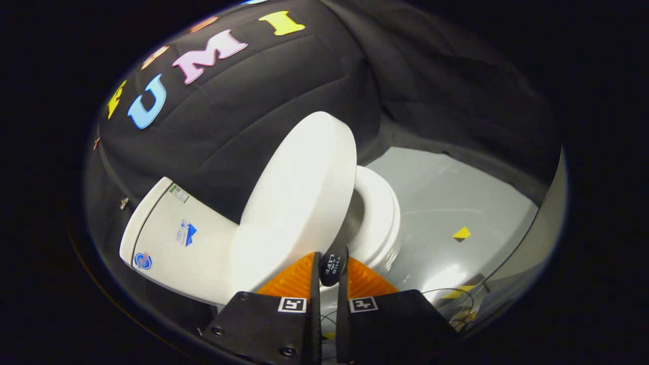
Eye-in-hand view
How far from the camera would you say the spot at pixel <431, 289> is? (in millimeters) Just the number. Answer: 318
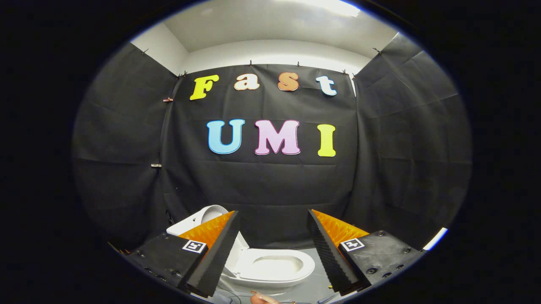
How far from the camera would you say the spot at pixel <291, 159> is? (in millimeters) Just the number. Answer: 1027
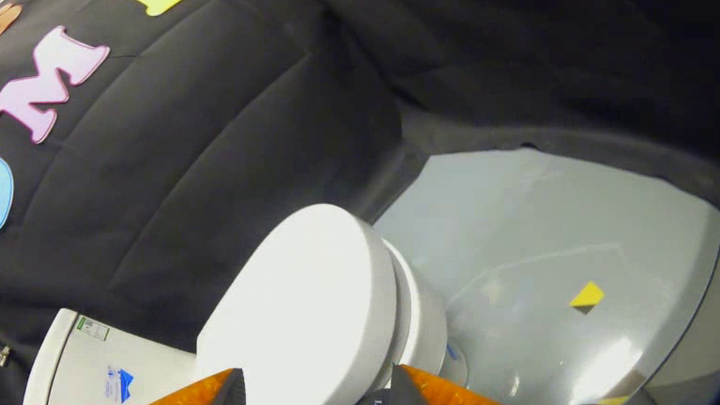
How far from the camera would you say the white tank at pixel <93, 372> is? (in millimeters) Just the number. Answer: 257
